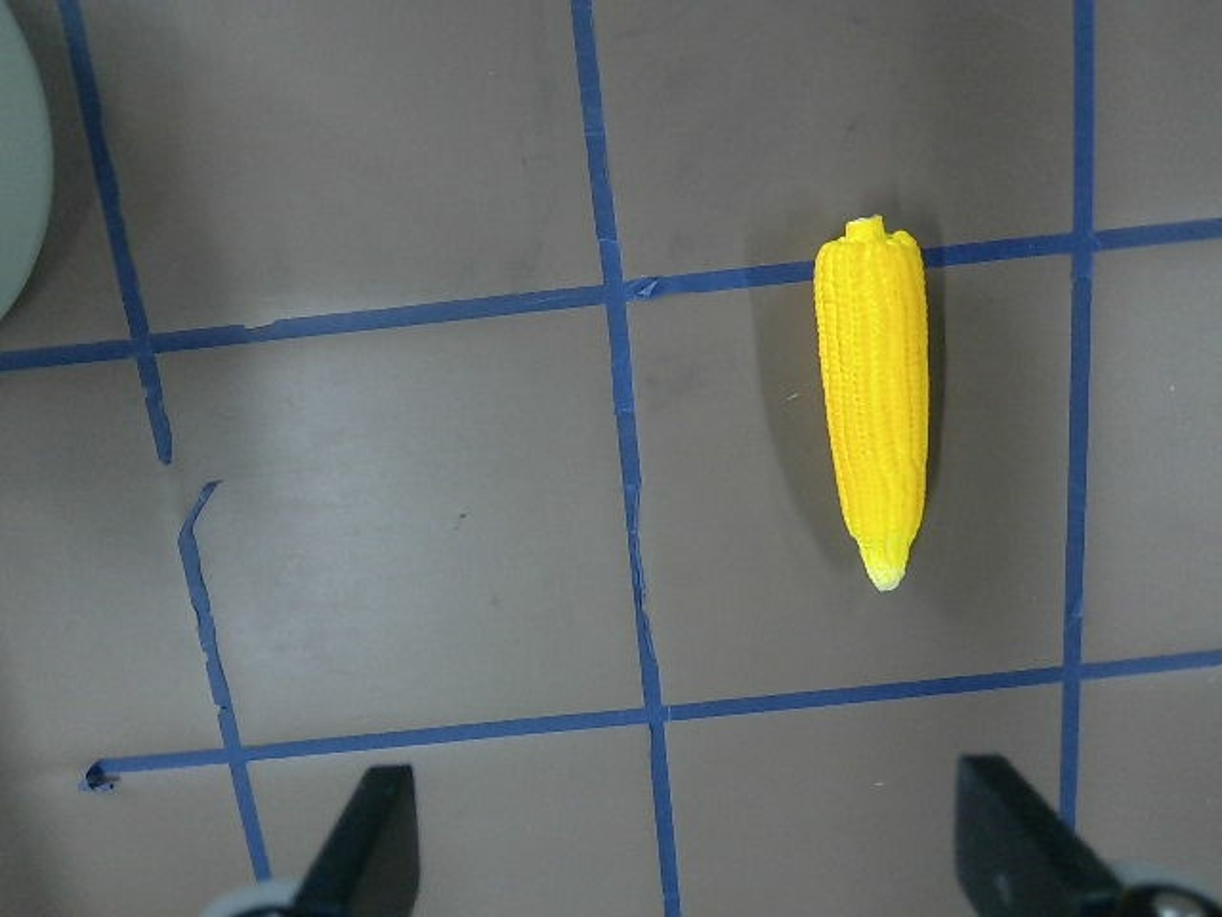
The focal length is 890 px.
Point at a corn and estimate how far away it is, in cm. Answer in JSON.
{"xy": [871, 310], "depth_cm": 40.6}
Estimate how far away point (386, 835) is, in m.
0.127
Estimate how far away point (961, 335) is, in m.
0.455
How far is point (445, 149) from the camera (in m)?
0.432
